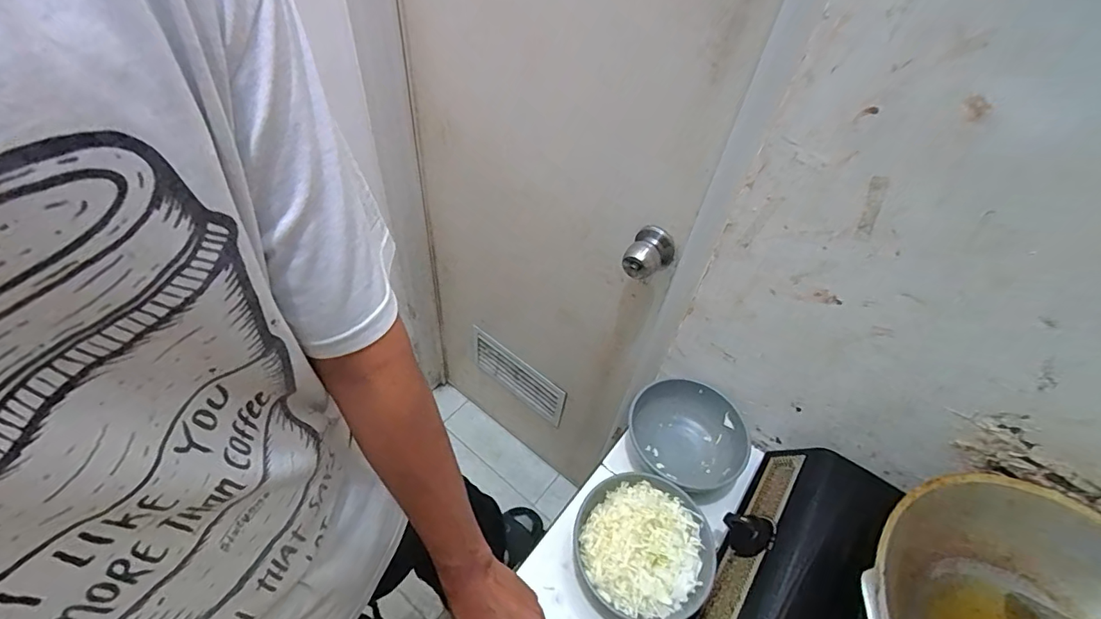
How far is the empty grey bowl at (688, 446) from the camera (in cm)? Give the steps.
Edge pixels: (626, 443), (750, 443)
Actual size ≈ 17.6 cm
Apparent size = 750 − 626 = 124 px
Focal length ≈ 480 px
Depth = focal length × actual size / apparent size = 480 × 17.6 / 124 = 68.1 cm
